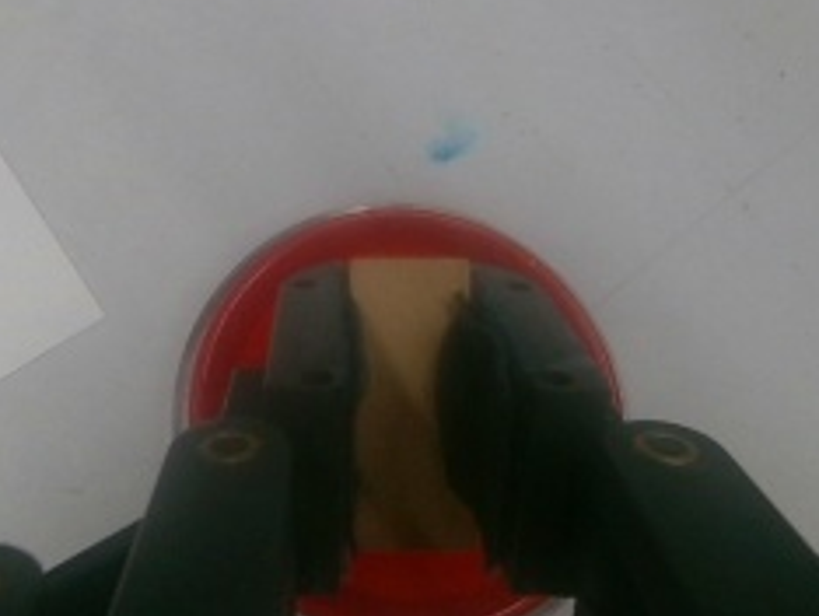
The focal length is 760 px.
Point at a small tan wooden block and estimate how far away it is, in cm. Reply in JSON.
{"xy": [411, 516], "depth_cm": 9.4}
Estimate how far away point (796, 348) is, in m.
0.160
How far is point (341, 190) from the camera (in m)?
0.159
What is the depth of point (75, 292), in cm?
14.6
